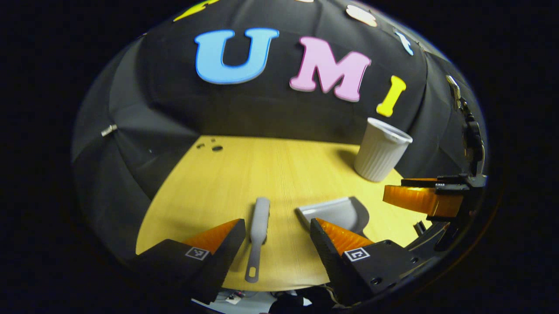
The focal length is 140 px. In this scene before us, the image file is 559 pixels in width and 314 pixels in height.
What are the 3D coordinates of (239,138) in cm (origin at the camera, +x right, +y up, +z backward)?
(-22.2, 13.6, -75.9)

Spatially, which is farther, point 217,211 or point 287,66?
point 287,66

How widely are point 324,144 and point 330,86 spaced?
398 mm

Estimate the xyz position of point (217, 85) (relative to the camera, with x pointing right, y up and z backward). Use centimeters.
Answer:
(-26.3, 35.8, -47.6)

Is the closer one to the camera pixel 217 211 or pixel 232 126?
pixel 217 211

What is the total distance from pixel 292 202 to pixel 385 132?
424 millimetres

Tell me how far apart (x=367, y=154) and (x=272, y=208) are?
448 mm

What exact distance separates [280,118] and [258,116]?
0.354ft

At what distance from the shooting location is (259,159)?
59.8 cm

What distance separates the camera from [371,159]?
1.587 ft

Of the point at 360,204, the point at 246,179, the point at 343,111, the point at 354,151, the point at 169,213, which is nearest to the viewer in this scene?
the point at 169,213

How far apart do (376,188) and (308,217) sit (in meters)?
0.372

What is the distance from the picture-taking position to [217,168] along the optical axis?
51.3 centimetres

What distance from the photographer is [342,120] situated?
665 millimetres

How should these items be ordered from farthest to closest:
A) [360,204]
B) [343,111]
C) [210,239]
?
1. [343,111]
2. [360,204]
3. [210,239]

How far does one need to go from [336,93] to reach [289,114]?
0.256 m

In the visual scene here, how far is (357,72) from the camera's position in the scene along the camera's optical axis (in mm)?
449

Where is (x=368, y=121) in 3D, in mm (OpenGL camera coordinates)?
(381, 186, -483)

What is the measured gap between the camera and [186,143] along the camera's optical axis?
655 mm

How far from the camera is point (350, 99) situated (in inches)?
22.32

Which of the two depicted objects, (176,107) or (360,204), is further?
(176,107)

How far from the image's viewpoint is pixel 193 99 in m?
0.497

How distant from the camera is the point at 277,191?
449mm
